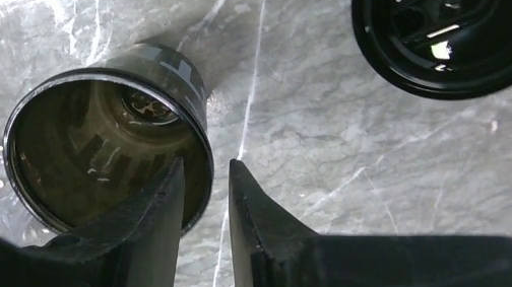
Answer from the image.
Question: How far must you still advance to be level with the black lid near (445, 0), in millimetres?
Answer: roughly 87 mm

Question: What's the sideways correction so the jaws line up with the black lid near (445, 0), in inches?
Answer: right by 4.5 in

